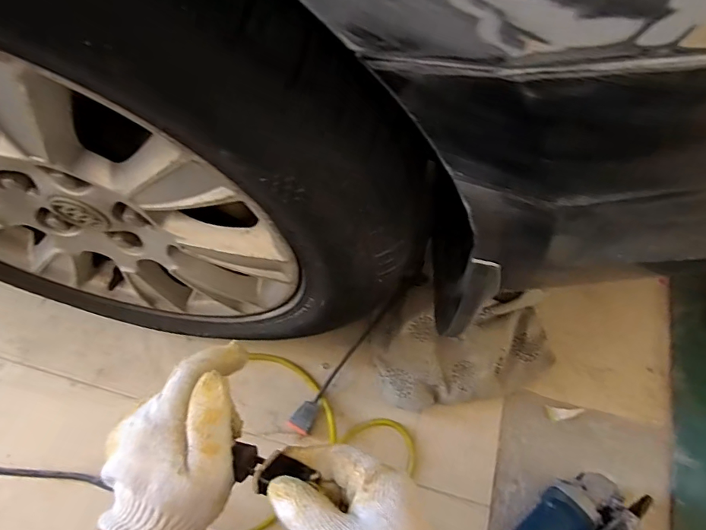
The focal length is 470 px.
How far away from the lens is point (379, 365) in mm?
740

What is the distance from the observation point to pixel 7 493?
2.138ft

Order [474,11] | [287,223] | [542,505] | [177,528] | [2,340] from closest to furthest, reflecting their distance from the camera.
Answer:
[474,11]
[177,528]
[287,223]
[542,505]
[2,340]

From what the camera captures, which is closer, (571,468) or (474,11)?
(474,11)

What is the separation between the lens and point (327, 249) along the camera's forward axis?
15.29 inches

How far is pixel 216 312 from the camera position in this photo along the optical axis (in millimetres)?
645

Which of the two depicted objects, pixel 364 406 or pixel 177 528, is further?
pixel 364 406

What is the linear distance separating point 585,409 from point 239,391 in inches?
22.11

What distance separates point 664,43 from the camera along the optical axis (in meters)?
0.182

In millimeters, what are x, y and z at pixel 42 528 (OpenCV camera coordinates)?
(-441, 373, 636)

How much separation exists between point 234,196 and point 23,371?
59.6 centimetres

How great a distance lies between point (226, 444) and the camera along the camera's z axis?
1.024ft

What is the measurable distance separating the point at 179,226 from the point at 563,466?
68.3cm

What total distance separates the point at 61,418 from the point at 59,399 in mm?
31

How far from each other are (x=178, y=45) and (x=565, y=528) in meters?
0.725

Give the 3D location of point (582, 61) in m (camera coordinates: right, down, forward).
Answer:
(0.088, -0.077, 0.185)

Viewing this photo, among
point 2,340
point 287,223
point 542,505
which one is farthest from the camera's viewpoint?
point 2,340

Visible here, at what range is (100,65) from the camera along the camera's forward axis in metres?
0.248

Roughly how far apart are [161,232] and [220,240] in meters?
0.067

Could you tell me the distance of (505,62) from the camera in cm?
18.2

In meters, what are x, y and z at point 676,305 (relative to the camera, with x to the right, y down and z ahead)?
(0.583, 0.074, 0.845)

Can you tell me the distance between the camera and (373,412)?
72.9 centimetres

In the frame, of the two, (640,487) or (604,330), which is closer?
(640,487)
